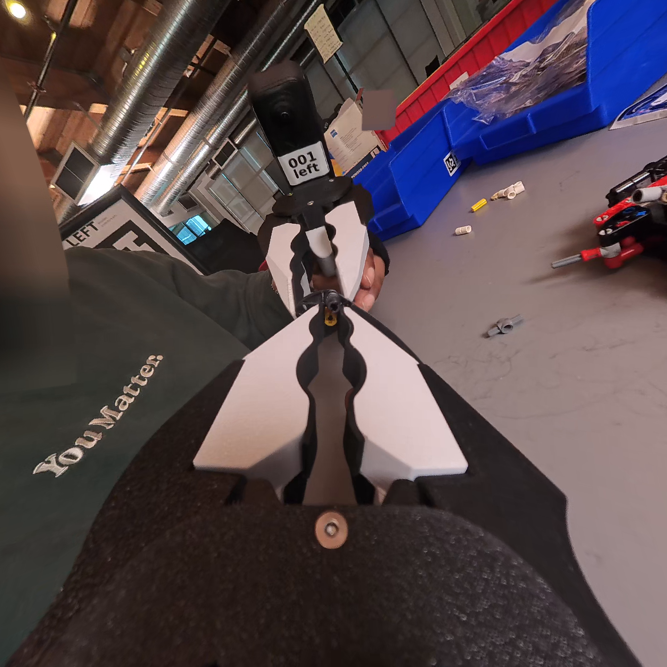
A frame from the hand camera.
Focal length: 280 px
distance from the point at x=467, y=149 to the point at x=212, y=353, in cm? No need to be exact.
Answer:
47 cm.
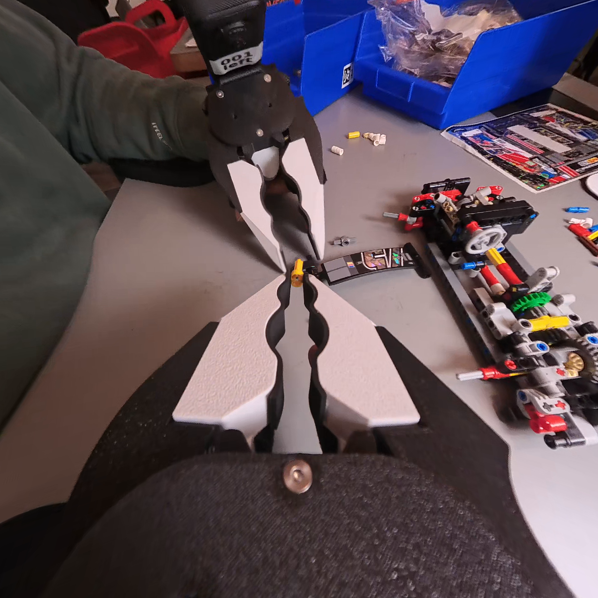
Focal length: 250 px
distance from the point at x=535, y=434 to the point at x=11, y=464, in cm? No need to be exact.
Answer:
33 cm.
